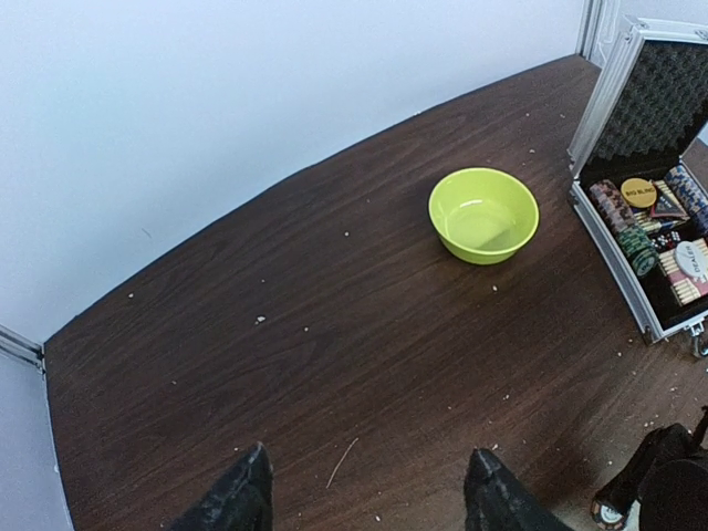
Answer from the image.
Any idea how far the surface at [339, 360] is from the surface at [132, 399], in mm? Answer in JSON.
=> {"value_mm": 261}
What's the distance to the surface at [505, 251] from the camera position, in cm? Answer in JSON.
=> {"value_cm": 33.2}
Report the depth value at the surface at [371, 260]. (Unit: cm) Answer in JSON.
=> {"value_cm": 41.1}
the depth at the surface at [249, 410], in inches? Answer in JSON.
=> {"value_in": 13.7}
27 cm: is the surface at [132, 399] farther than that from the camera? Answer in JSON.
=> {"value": true}
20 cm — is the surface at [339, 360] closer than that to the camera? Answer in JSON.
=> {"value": false}
